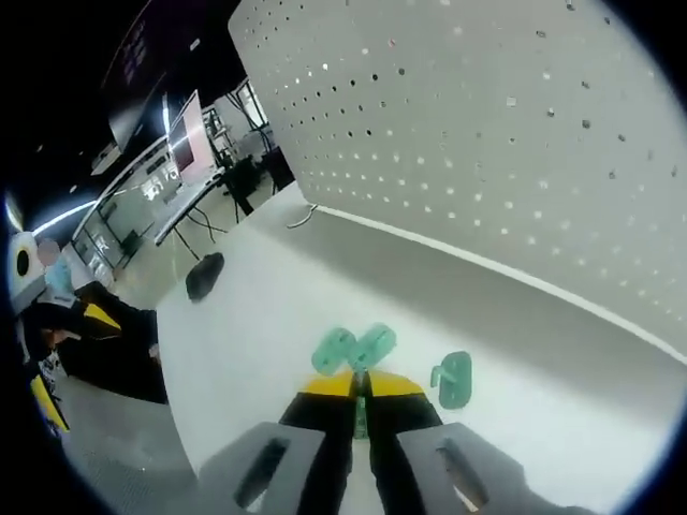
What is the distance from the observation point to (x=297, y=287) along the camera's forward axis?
0.854ft

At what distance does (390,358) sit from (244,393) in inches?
5.86

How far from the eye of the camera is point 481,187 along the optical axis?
0.15 metres

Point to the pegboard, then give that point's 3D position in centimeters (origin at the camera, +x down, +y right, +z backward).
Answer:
[516, 140], at (-8.0, 10.2, -10.4)

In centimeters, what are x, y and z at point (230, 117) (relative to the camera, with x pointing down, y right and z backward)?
(-335.8, -294.6, -379.7)

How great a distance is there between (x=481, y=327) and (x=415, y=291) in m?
0.07

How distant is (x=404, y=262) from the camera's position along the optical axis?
239mm

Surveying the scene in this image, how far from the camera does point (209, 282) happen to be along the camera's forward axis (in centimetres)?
32.0

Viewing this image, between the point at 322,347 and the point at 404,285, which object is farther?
the point at 404,285

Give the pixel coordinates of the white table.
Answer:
(258, 323)

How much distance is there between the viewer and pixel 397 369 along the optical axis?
0.16 metres

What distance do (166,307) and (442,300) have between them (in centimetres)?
48.4

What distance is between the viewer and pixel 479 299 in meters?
0.18

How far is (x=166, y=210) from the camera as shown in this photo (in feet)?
1.61

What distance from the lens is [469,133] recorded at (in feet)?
0.41

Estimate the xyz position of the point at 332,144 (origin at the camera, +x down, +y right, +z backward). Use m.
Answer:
(-0.134, -0.030, -0.230)

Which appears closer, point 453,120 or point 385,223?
point 453,120

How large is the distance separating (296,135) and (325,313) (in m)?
0.23

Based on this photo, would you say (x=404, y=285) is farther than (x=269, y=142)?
No
